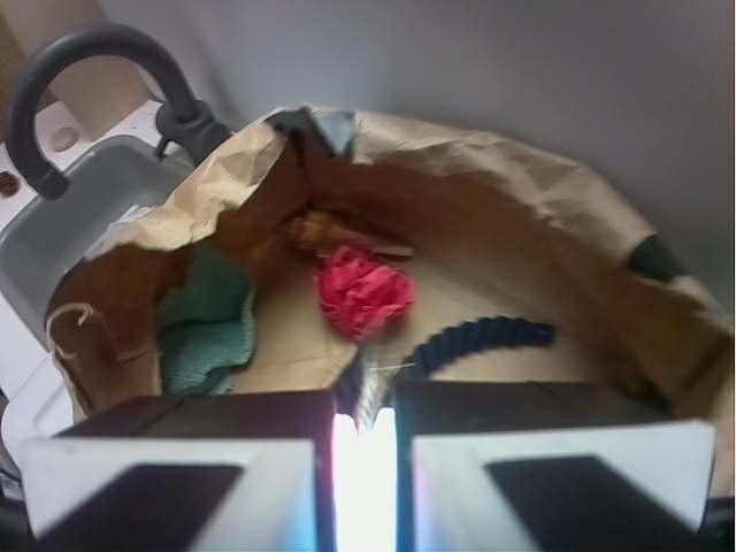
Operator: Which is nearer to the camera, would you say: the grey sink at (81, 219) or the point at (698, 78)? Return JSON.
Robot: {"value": "point at (698, 78)"}
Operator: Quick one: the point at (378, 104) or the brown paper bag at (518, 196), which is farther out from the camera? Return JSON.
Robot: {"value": "point at (378, 104)"}
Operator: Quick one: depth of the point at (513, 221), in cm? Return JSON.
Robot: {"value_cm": 20.4}
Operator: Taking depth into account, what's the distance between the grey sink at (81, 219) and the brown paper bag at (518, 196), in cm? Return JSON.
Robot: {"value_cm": 39.7}
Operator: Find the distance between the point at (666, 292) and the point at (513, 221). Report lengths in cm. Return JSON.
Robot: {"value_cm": 9.5}
